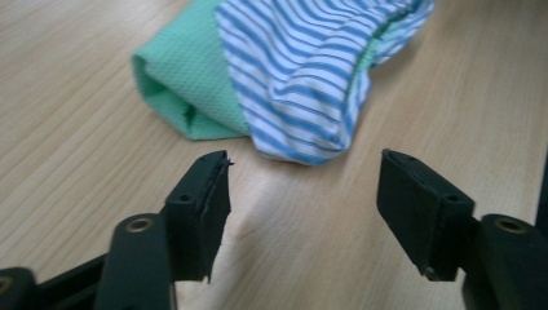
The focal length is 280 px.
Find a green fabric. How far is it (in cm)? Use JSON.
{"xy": [180, 62], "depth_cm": 13.6}
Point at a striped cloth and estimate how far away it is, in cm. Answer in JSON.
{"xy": [305, 45], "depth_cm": 17.0}
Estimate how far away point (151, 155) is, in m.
0.15
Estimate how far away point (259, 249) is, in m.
0.13
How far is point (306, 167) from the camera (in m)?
0.15
